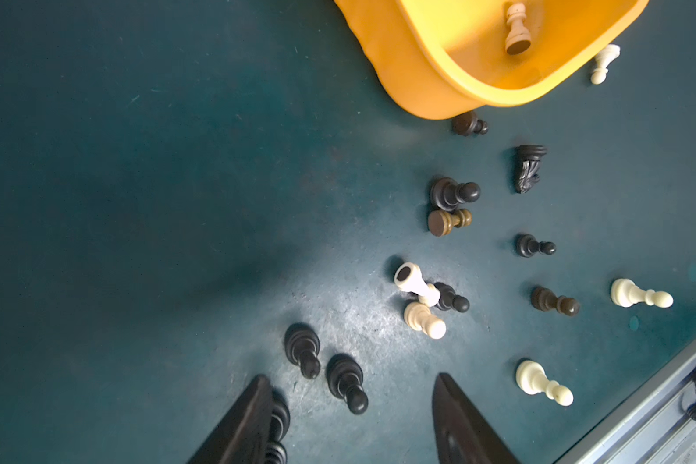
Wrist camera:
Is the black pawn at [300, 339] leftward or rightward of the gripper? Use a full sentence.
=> To reach the black pawn at [300, 339], the hand has to go left.
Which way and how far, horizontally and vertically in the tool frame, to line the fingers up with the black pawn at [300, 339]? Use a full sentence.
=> Move the gripper 1.1 in to the left and 1.3 in down.
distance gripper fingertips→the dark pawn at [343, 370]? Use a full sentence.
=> The straight-line distance between the gripper tips and the dark pawn at [343, 370] is 2.9 in.
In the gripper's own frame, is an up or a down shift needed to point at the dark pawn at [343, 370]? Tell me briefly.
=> Go down.
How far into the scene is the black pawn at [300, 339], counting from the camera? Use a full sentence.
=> Along the camera's viewing axis, the black pawn at [300, 339] is 6.3 in out.
